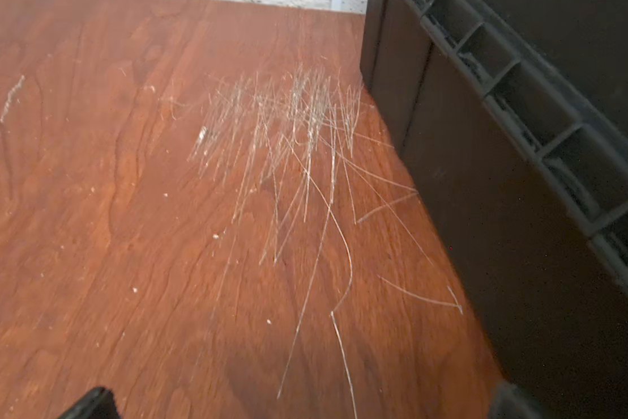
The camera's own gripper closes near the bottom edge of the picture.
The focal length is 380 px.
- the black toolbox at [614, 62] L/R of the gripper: right
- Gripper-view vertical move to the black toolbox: up
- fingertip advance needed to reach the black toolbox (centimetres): 4
